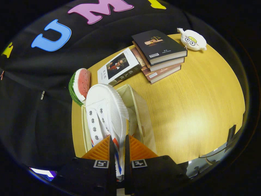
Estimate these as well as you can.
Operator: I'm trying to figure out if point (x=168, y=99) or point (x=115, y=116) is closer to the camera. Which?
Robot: Point (x=115, y=116).
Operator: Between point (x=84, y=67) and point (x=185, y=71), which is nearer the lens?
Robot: Point (x=185, y=71).
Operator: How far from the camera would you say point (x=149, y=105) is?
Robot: 36.9 cm.
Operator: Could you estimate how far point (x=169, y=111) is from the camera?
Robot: 32.6 cm.
